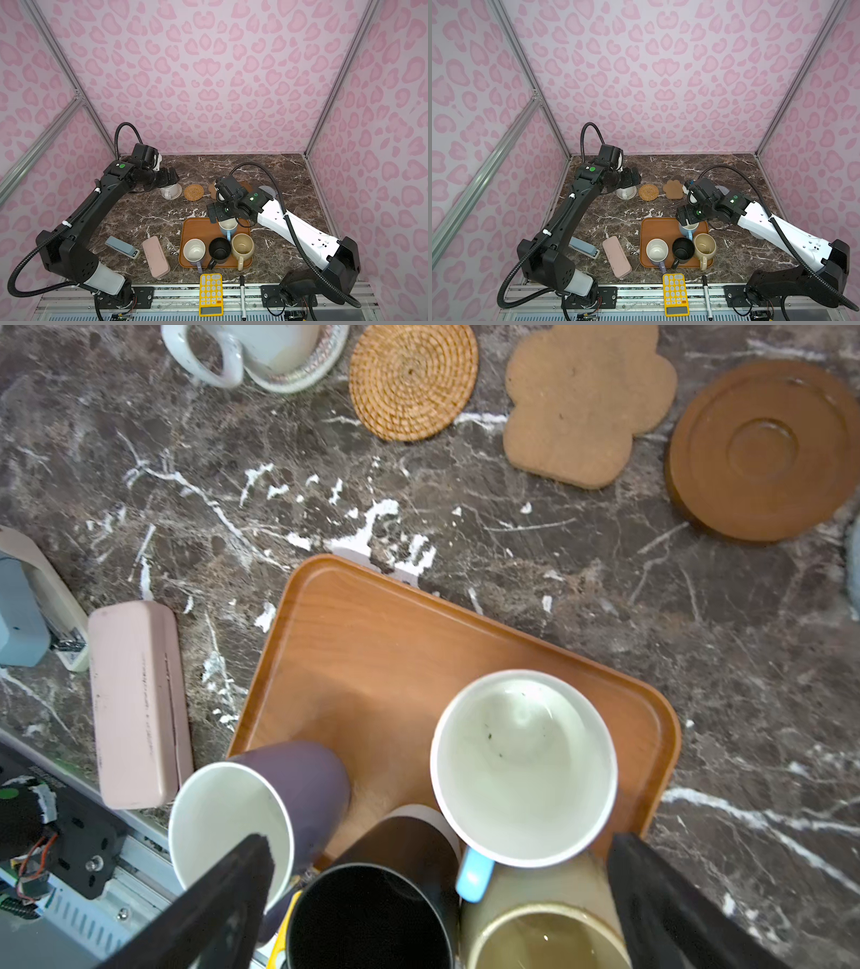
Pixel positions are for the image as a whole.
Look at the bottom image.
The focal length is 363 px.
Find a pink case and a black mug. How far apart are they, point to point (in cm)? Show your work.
Pink case: pixel (139, 704), depth: about 30.0 cm
Black mug: pixel (370, 905), depth: about 23.3 cm
Offset in the image plane: about 23.3 cm
Depth offset = 30.0 - 23.3 = 6.7 cm
Distance = sqrt(offset in the image plane^2 + depth offset^2) = sqrt(23.3^2 + 6.7^2) = 24.2 cm
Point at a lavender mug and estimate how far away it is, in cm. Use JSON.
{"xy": [288, 787], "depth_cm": 21.8}
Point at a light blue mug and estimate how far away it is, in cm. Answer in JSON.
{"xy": [524, 765], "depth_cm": 25.1}
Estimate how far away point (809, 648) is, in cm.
23.3
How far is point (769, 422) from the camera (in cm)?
23.4
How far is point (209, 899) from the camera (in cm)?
7.1
